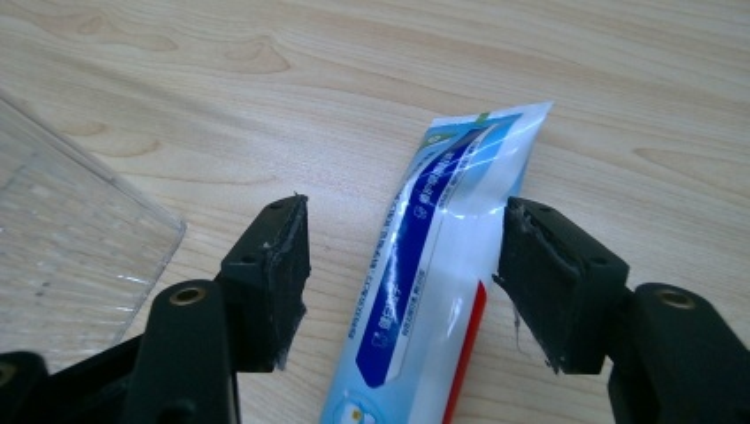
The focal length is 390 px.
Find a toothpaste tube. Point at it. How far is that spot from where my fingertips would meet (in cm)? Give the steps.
Where the fingertips would meet: pixel (404, 234), depth ≈ 11.2 cm
Toothpaste tube: pixel (434, 265), depth ≈ 13.3 cm
Ahead = object depth - fingertip depth = 13.3 - 11.2 = 2.1 cm
Right of the fingertips ≈ 1.2 cm
Down from the fingertips ≈ 1.2 cm
Straight-line distance = √(ahead² + right² + down²) = √(2.1² + 1.2² + 1.2²) = 2.7 cm
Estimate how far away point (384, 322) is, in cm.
12.6
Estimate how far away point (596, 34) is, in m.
0.20
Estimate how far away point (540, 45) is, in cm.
19.6
